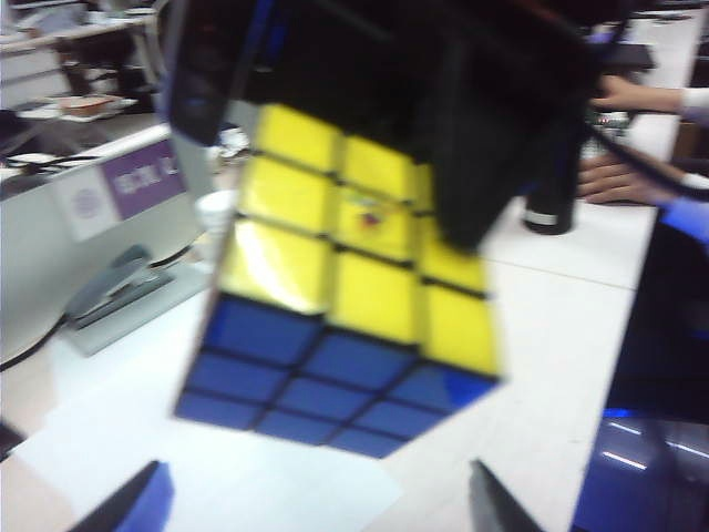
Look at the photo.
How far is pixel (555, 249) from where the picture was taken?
68.1 cm
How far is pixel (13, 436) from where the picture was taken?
47.8 cm
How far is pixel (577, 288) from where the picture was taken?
60.4 cm
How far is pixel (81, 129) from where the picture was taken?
356.1 cm
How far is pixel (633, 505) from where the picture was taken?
113.9 cm
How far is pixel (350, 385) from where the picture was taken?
10.2 cm
